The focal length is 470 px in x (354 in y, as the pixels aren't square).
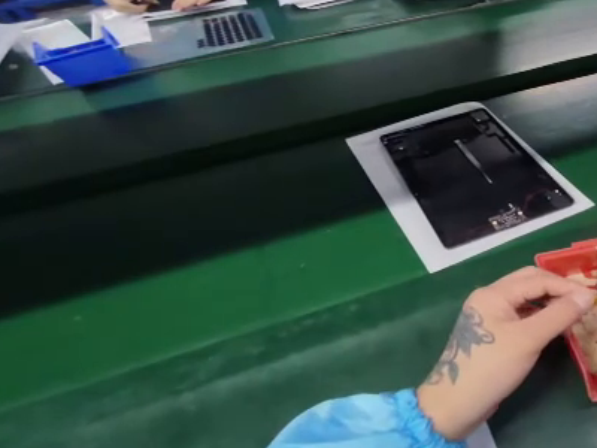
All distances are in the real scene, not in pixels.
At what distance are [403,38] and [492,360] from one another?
0.844 m

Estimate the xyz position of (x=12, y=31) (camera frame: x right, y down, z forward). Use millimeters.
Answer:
(-565, -530, 1153)

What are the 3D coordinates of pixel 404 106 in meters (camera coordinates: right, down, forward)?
(0.140, -0.220, 0.677)

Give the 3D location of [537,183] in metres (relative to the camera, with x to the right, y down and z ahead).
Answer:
(0.260, -0.049, 0.501)

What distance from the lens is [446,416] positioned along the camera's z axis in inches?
11.46

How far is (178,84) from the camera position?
929 mm

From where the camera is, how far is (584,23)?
818 mm

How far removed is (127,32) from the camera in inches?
42.40

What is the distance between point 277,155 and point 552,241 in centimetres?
39.7

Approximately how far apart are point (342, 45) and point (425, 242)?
2.038ft

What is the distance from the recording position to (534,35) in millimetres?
854

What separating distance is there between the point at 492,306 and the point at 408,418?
0.280 ft

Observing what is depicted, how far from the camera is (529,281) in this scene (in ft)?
0.990

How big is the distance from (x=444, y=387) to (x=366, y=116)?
1.666 feet

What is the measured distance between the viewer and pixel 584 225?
0.450 m

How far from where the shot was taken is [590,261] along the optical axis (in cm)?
41.7

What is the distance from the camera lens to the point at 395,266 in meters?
0.507
